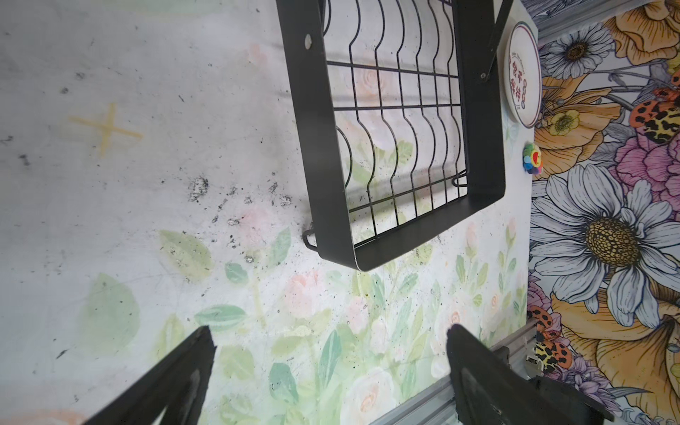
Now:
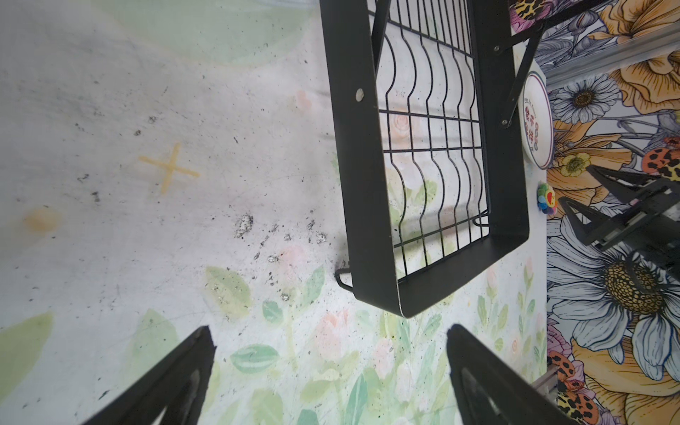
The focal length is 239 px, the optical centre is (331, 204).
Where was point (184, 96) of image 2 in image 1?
[115, 49]
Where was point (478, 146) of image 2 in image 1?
[457, 103]
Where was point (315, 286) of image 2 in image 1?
[281, 248]
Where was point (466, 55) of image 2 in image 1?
[444, 3]
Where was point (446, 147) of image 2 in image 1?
[420, 104]
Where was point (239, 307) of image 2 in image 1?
[199, 270]
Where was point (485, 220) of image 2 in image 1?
[463, 180]
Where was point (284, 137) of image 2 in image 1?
[236, 95]
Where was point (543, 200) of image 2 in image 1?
[528, 160]
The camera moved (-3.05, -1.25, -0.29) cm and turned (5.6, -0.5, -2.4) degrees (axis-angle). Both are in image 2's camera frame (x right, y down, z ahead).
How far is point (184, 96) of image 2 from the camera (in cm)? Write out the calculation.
Same point in image 1: (115, 49)
Lens distortion: small, but non-square pixels can throw off triangulation
Depth by eye: about 16.1 cm
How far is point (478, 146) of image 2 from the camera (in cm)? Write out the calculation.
Same point in image 1: (457, 103)
Lens distortion: small
With the camera's turn undone = (457, 103) rotated by (-5.6, 0.5, 2.4) degrees = (459, 134)
Shift in x = 459 - 478 = -19 px
Pixels from centre = 459 - 331 = 128 px
Depth = (focal length * move right - pixels from centre * move ahead) / shift = (239 * (-3.05) - 128 * (-0.29)) / (-19) = (-728.95 - (-37.12)) / (-19) = -691.83 / (-19) = 36.4 cm
